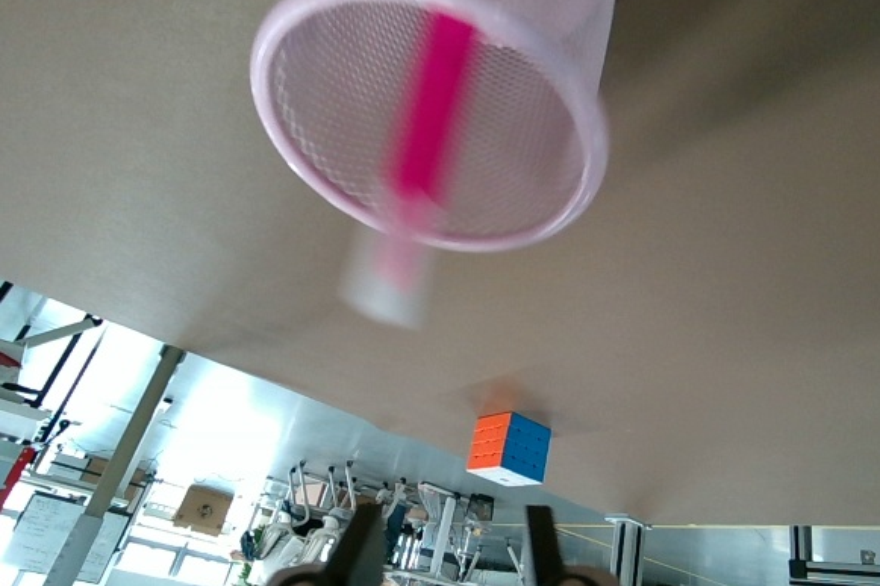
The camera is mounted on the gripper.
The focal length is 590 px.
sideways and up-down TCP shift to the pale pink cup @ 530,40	Right by 2 cm, up by 12 cm
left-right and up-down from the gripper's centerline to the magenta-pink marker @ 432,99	Left by 1 cm, up by 12 cm
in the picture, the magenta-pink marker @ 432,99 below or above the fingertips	Above
